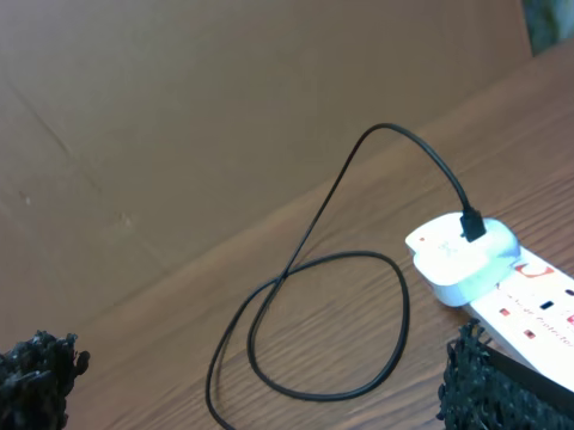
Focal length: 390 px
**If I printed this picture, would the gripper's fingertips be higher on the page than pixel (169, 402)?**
Yes.

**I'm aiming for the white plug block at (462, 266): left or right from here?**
From what I can see, right.

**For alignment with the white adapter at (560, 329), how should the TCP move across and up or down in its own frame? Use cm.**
It's 18.3 centimeters right and 9.3 centimeters down.

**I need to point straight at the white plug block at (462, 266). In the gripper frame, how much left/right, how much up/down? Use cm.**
Go 14.1 centimeters right and 7.9 centimeters down.

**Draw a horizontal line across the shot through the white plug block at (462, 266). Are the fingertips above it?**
No.

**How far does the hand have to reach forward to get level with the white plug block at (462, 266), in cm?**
Roughly 16.5 centimeters ahead of the tips.

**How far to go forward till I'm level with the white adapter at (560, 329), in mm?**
It's 116 millimeters.

